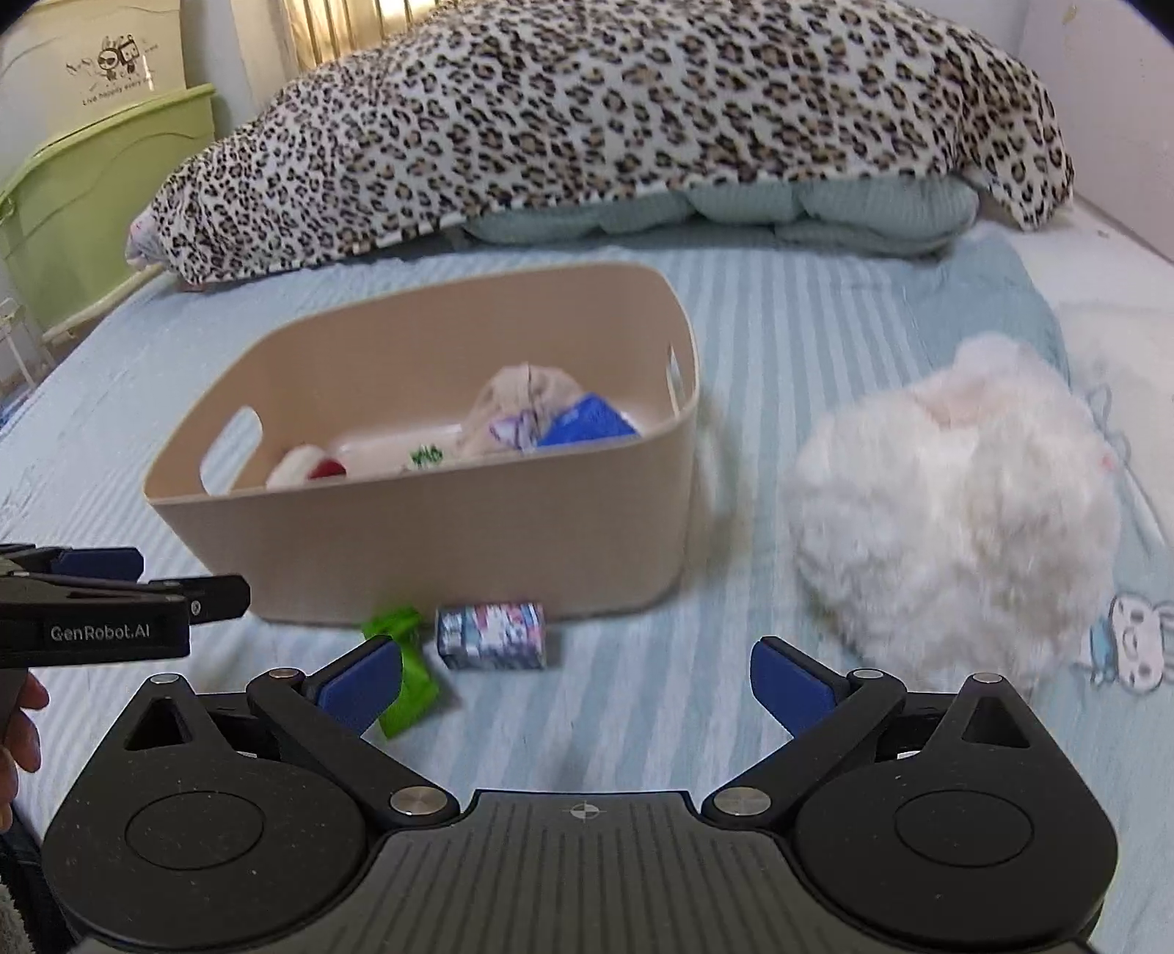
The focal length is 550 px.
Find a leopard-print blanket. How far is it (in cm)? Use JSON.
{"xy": [624, 110], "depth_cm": 48.4}
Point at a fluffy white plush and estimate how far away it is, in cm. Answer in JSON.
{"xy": [954, 505], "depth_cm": 18.3}
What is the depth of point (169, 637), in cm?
13.9
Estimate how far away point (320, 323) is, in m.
0.350
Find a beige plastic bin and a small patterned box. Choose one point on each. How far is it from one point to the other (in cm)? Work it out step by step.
Beige plastic bin: pixel (456, 551), depth ~ 22.7 cm
Small patterned box: pixel (491, 635), depth ~ 24.8 cm
Gap in the image plane ~ 4.2 cm
Depth gap = 24.8 - 22.7 = 2.1 cm
Distance = sqrt(gap in the image plane**2 + depth gap**2) = sqrt(4.2**2 + 2.1**2) = 4.7 cm
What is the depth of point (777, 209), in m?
0.580
